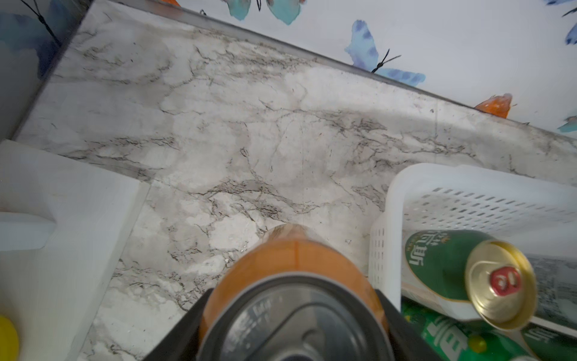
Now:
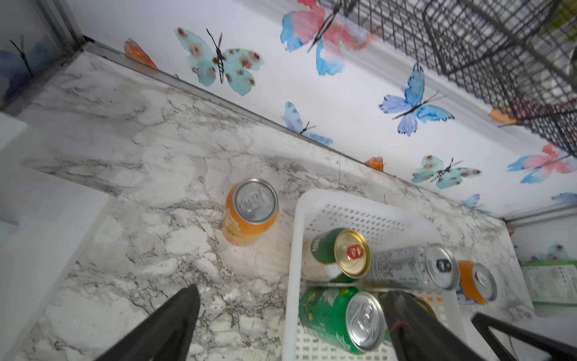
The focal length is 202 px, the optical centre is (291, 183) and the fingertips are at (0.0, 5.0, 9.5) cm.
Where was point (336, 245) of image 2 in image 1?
[468, 268]
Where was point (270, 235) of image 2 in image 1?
[337, 224]
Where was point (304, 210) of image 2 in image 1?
[401, 199]
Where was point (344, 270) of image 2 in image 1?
[484, 313]
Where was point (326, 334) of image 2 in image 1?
out of view
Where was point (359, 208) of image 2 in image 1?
[489, 191]
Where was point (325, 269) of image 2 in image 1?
[439, 301]
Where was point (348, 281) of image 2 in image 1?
[486, 327]
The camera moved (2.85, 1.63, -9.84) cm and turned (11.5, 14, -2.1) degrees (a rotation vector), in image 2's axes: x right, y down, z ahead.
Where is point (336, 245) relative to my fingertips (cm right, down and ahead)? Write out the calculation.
Match in image 1: (468, 268)
Lens distortion: small
With the camera's turn undone = (468, 268) rotated by (-11.5, -14, 2.1) degrees = (404, 307)
Disparity in x = 404 - 336 = 68 px
Pixels from centre = 404 - 291 = 113 px
Depth = (focal length * move right - pixels from centre * move ahead) / disparity = (202 * 2.85 - 113 * (-9.84)) / 68 = (575.7 - (-1111.92)) / 68 = 1687.62 / 68 = 24.8 cm
Right of the camera ≈ 5.5 cm
Down from the camera ≈ 7.1 cm
Offset = (right, down, depth) - fingertips = (5.5, 7.1, 24.8) - (0.0, 5.0, 9.5) = (5.5, 2.1, 15.3) cm
Between the fingers? no
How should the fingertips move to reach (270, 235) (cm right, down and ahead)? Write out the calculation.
Match in image 1: (337, 224)
Lens distortion: small
With the camera's turn undone = (337, 224) rotated by (-11.5, -14, 2.1) degrees = (286, 268)
Disparity in y = 268 - 235 = 33 px
Pixels from centre = 268 - 183 = 85 px
Depth = (focal length * move down - pixels from centre * move ahead) / disparity = (202 * 1.63 - 85 * (-9.84)) / 33 = (329.26 - (-836.4)) / 33 = 1165.66 / 33 = 35.3 cm
Right of the camera ≈ -3.5 cm
Down from the camera ≈ 8.4 cm
Offset = (right, down, depth) - fingertips = (-3.5, 8.4, 35.3) - (0.0, 5.0, 9.5) = (-3.5, 3.4, 25.8) cm
Between the fingers? no
